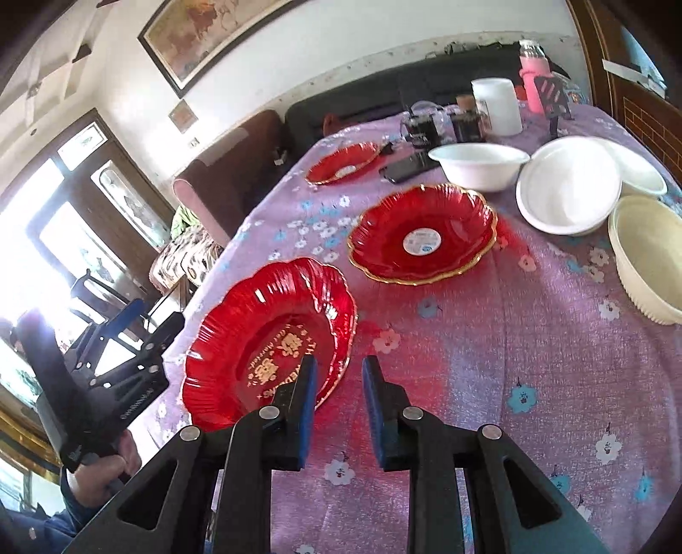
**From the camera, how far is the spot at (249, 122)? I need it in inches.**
Roughly 57.6 inches.

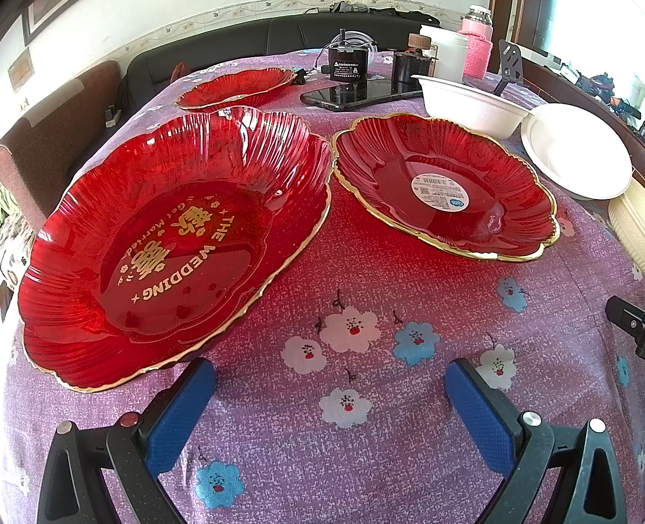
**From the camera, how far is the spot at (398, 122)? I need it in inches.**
Roughly 7.4 inches.

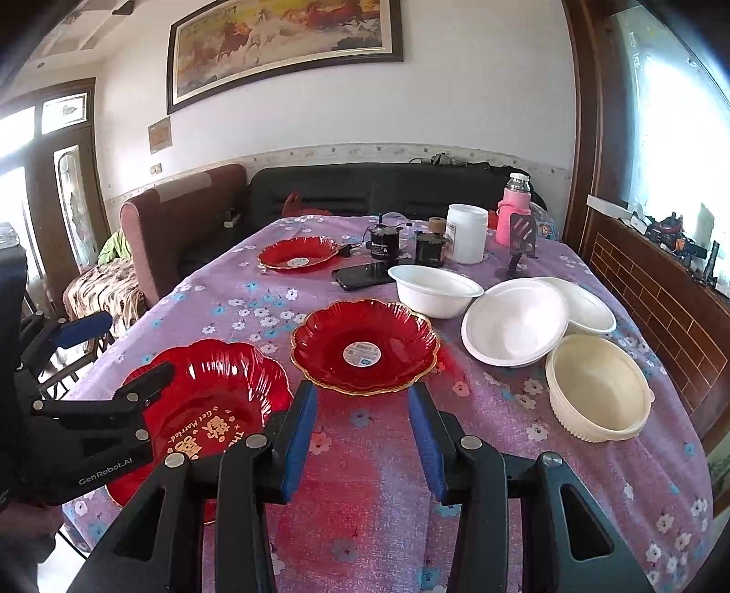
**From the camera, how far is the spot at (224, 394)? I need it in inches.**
Roughly 10.4 inches.

